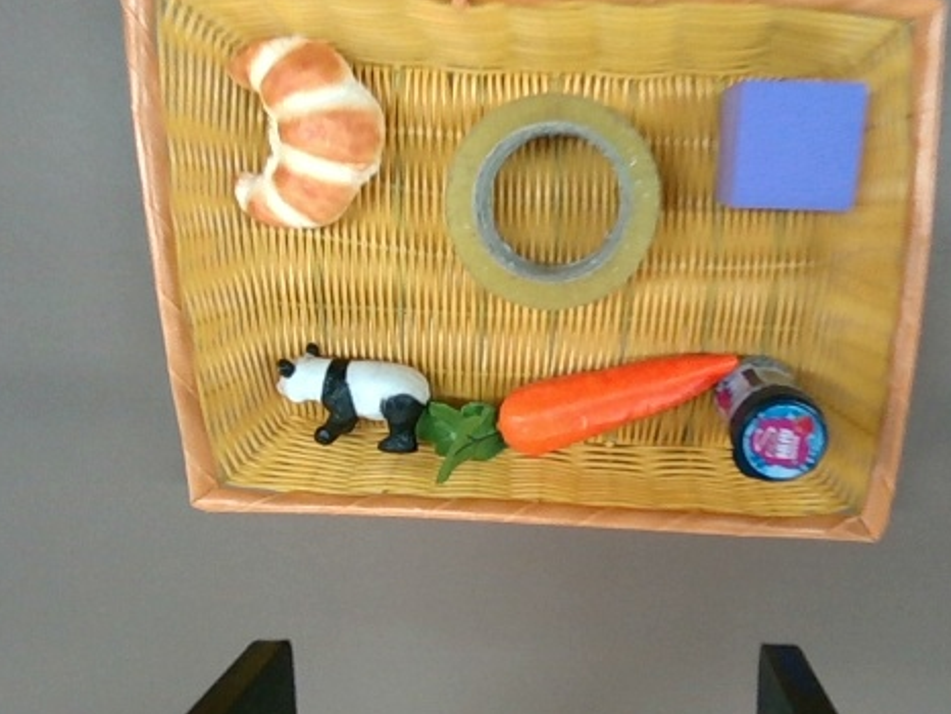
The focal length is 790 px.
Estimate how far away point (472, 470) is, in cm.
46.4
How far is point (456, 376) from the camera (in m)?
0.485
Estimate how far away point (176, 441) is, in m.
0.501
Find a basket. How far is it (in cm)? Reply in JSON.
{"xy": [811, 290], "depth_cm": 46.1}
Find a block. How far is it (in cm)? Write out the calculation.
Position in the image: (788, 133)
Endpoints: (789, 209), (794, 81)
Size in the image = √((794 - 789)² + (209 - 81)²) = 128 px
True size ≈ 6.1 cm
Depth = focal length · true size / size in the image = 790 · 6.1 / 128 = 37.6 cm
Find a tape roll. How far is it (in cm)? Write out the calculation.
Position in the image: (539, 286)
Endpoints: (449, 175), (655, 227)
Size in the image = √((655 - 449)² + (227 - 175)²) = 212 px
True size ≈ 10.9 cm
Depth = focal length · true size / size in the image = 790 · 10.9 / 212 = 40.6 cm
